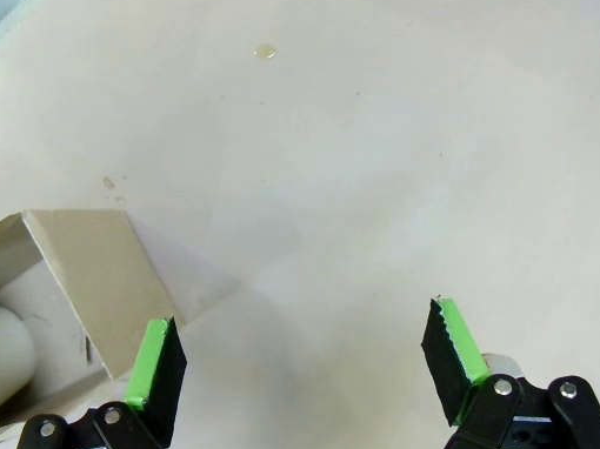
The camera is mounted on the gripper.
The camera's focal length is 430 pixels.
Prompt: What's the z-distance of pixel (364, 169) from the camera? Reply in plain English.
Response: Looking through the camera, pixel (364, 169) is about 238 mm away.

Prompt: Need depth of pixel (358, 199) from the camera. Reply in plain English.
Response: Pixel (358, 199) sits 238 mm from the camera.

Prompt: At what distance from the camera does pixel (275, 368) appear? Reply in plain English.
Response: The distance from the camera to pixel (275, 368) is 240 mm.

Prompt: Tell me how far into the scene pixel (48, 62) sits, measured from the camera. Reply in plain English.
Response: In camera coordinates, pixel (48, 62) has a depth of 259 mm.

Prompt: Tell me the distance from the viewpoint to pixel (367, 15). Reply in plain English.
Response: Along the camera's viewing axis, pixel (367, 15) is 239 mm out.

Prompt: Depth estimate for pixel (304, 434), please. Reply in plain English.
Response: The depth of pixel (304, 434) is 237 mm.

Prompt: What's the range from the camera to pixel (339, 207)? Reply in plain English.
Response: The photo places pixel (339, 207) at a depth of 239 mm.

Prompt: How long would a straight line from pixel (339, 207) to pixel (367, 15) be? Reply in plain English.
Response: As the crow flies, pixel (339, 207) to pixel (367, 15) is 120 mm.

